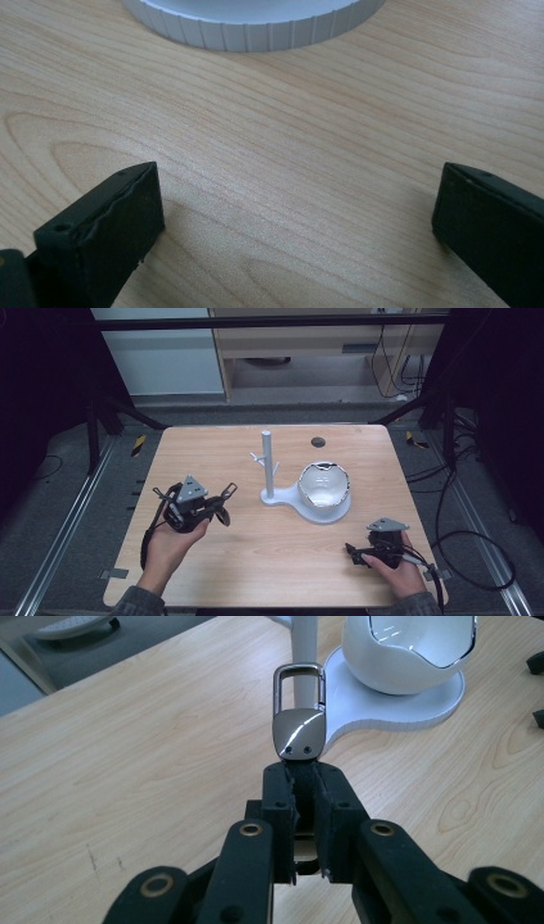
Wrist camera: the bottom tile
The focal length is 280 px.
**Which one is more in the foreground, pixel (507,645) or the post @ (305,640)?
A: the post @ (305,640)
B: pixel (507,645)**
A

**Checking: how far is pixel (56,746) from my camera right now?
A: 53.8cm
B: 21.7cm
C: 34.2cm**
C

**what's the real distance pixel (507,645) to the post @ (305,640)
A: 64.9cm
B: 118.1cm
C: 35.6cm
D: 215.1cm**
C

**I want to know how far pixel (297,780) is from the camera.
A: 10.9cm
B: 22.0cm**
A

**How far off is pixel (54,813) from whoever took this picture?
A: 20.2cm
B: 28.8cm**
B

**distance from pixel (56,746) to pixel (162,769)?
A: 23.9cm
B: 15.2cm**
B

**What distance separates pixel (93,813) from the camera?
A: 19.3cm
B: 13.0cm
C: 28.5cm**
C

